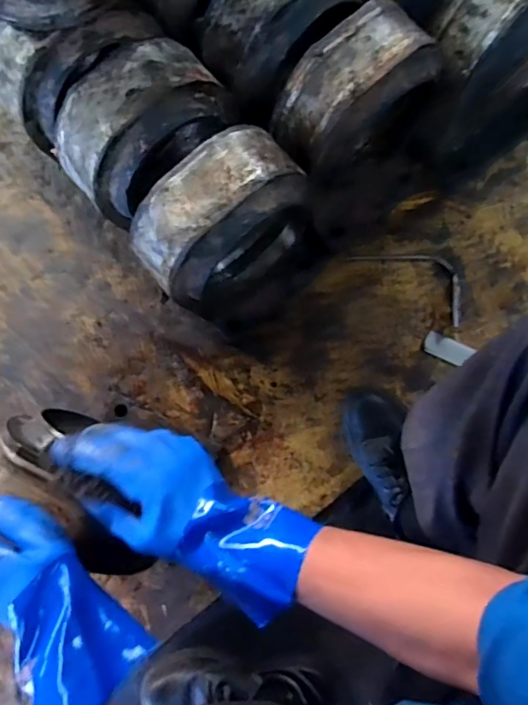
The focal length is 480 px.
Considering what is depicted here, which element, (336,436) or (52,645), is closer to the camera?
(52,645)

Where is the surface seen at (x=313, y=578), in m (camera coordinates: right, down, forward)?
(0.039, 0.178, 0.383)

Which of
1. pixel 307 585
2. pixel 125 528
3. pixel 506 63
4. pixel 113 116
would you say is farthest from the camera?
pixel 506 63

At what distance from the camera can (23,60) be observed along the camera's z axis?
58.2 cm

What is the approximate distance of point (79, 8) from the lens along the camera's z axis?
53.8 cm

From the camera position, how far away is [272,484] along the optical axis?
0.802m

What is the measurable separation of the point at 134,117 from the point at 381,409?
0.536 m

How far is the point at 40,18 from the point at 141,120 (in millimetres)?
157

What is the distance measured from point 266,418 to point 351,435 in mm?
144

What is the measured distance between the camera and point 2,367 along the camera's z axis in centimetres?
86.8

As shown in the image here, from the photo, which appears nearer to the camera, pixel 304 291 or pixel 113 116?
pixel 113 116

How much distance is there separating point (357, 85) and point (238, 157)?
15.5 cm

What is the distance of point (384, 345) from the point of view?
2.644ft

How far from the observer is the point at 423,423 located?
0.619 m

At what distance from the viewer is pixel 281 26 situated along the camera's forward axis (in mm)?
568

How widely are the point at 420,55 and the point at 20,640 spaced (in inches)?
27.61

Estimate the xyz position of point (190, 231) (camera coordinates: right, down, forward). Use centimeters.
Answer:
(-7.9, -13.1, 52.5)

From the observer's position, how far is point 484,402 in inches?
17.11

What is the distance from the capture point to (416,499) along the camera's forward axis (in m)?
0.639

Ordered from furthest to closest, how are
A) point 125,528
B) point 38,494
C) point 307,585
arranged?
point 38,494
point 125,528
point 307,585

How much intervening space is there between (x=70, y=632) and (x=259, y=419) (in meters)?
0.455

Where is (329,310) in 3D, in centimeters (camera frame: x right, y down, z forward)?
(11.1, -7.1, 81.3)
